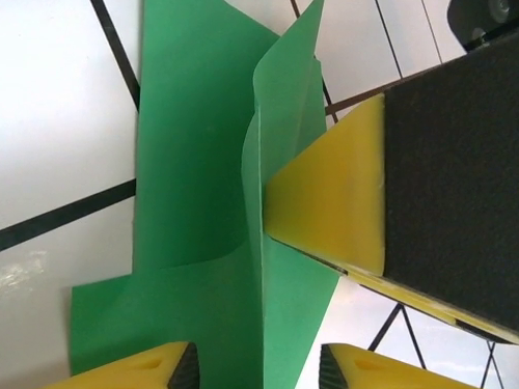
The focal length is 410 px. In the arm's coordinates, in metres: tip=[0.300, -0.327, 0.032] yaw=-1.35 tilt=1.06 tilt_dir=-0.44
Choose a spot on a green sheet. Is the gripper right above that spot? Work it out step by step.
Green sheet: at (230, 101)
Going straight down, the gripper lands at: (200, 358)
Gap right in the picture ≈ 0.008 m
Gap up in the picture ≈ 0.081 m
Picture right, in the arm's axes = (cos(yaw), sin(yaw)) = (cos(-1.35), sin(-1.35)) = (0.219, -0.976)
Picture up, in the arm's axes = (-sin(yaw), cos(yaw)) = (0.976, 0.219)
Move = gap right × picture right + gap up × picture up = 0.008 × (0.219, -0.976) + 0.081 × (0.976, 0.219) = (0.081, 0.010) m
Goal = tip + move = (0.300, -0.327) + (0.081, 0.010) = (0.381, -0.317) m
Distance to move = √(0.081² + 0.010²) = 0.082 m
Lined up (within 0.02 m)? 0.082 ≥ 0.02, so no
